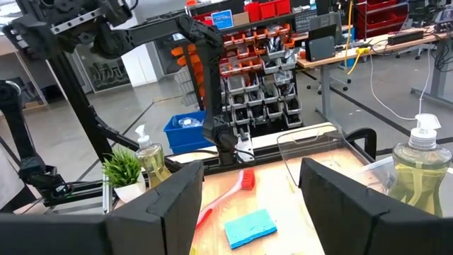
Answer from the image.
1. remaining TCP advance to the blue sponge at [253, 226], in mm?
289 mm
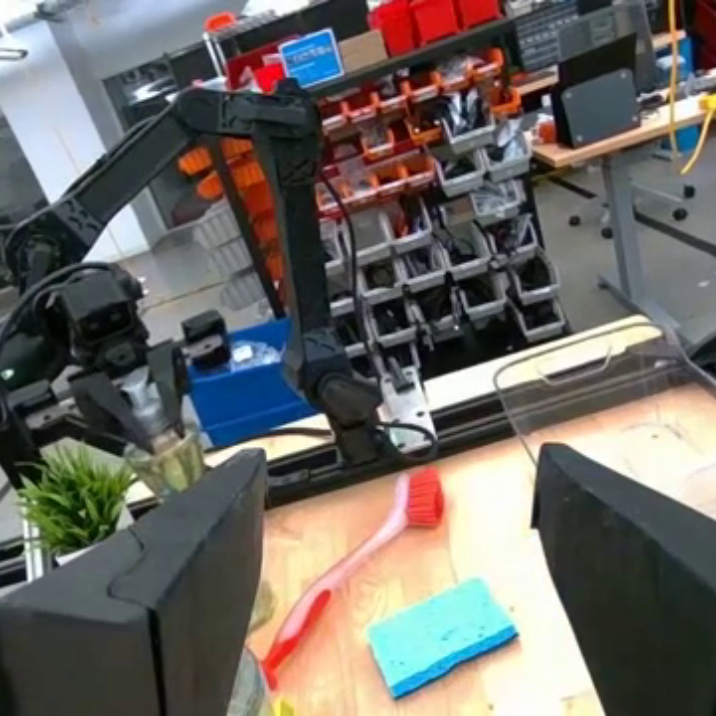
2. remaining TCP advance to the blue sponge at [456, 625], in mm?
290 mm
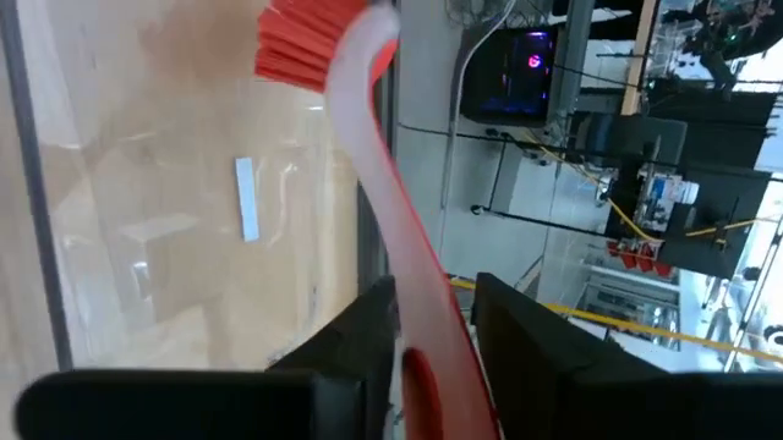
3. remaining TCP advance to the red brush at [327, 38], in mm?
50 mm
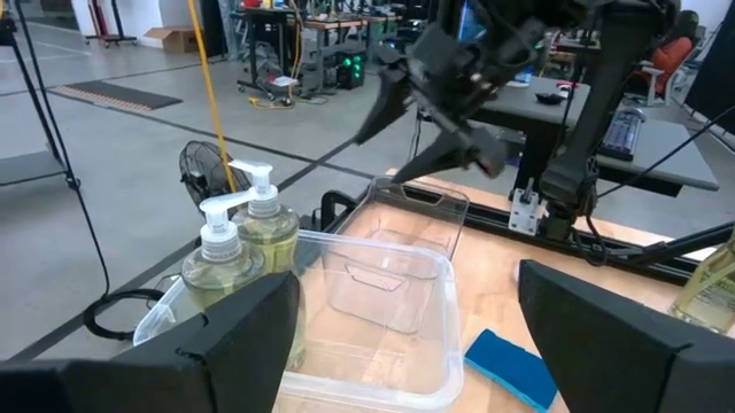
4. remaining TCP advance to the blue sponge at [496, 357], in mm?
272 mm
